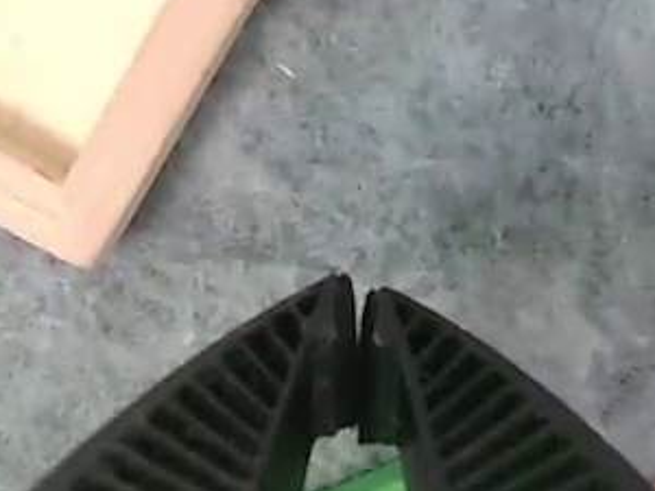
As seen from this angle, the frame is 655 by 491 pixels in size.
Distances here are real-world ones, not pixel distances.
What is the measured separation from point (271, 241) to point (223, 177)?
1.2 cm

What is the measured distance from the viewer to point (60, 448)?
0.161 m

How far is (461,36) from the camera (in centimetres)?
14.2

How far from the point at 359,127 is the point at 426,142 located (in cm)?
1.0

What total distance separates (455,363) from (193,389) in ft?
0.097

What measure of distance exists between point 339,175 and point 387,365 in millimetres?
38

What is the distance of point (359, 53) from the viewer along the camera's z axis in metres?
0.144

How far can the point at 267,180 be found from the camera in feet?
0.491

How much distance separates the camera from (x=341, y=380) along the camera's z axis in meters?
0.123

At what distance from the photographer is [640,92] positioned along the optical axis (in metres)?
0.141

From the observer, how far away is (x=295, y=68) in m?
0.145

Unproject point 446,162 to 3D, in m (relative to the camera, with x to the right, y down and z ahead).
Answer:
(0.018, -0.012, 0.146)

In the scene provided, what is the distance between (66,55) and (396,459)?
7.8cm

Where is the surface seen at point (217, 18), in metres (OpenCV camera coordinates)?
(-0.016, -0.032, 0.138)

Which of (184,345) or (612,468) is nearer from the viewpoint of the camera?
(612,468)

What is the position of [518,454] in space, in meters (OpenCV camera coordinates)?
(0.019, 0.021, 0.098)

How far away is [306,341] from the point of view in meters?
0.119

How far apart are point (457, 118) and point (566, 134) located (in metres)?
0.017

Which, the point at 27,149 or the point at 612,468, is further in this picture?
the point at 27,149

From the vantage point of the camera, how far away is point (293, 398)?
113 mm
